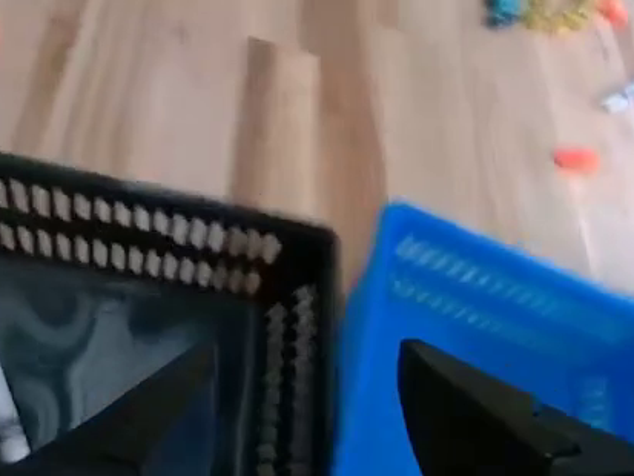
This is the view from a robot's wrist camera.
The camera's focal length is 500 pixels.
**Question:** If the gripper moves 190 millimetres straight forward, do its fingertips overshoot the position level with the blue basket at column 591, row 350? (Y/N)
**Answer:** Y

**Question:** To be horizontally centred in the wrist-camera photo, does the blue basket at column 591, row 350 need to move right or left?
**Answer:** left

